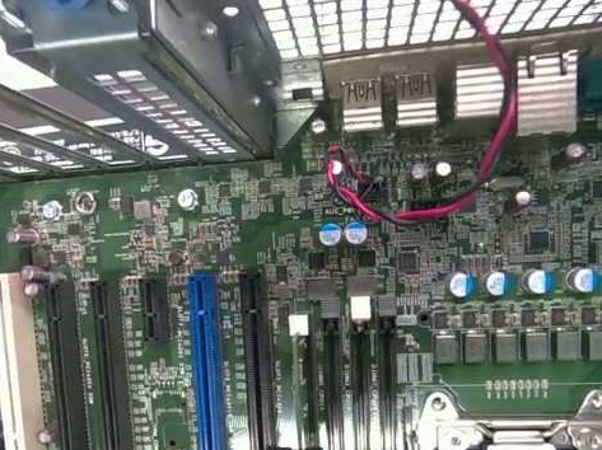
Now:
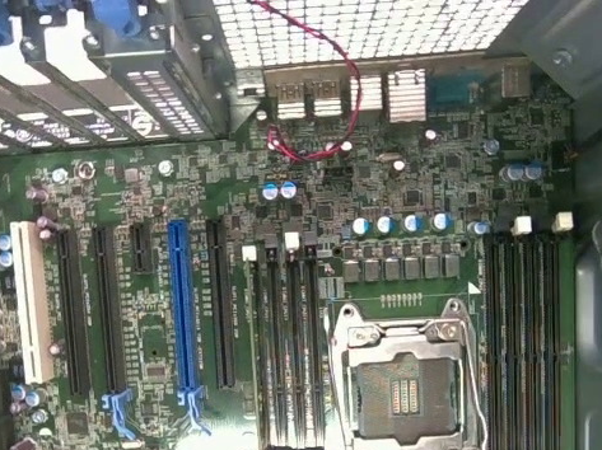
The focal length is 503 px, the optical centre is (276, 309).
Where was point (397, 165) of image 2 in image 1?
[521, 197]
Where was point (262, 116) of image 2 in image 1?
[320, 127]
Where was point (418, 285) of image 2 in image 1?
[542, 369]
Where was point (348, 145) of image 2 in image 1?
[445, 167]
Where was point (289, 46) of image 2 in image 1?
[363, 21]
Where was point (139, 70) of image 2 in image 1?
[109, 71]
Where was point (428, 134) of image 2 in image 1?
[570, 148]
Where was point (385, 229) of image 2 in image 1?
[497, 290]
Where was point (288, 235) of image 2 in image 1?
[354, 299]
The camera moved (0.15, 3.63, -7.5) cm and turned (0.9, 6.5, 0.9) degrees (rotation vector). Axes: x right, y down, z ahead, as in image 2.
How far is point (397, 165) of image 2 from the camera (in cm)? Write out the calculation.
Same point in image 1: (521, 197)
Lens distortion: small
With the camera's turn undone = (521, 197) rotated by (-0.9, -6.5, -0.9) degrees = (452, 207)
Disparity in x = 452 - 397 = 55 px
Pixels from centre = 452 - 276 = 176 px
Depth = (focal length * move right - pixels from centre * move ahead) / disparity = (503 * 0.15 - 176 * (-7.5)) / 55 = (75.45 - (-1320)) / 55 = 1395.45 / 55 = 25.4 cm
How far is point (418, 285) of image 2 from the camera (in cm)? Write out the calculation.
Same point in image 1: (542, 369)
Lens distortion: small
With the camera's turn undone = (542, 369) rotated by (-0.9, -6.5, -0.9) degrees = (474, 370)
Disparity in y = 370 - 285 = 85 px
Pixels from centre = 370 - 309 = 61 px
Depth = (focal length * move down - pixels from centre * move ahead) / disparity = (503 * 3.63 - 61 * (-7.5)) / 85 = (1825.89 - (-457.5)) / 85 = 2283.39 / 85 = 26.9 cm
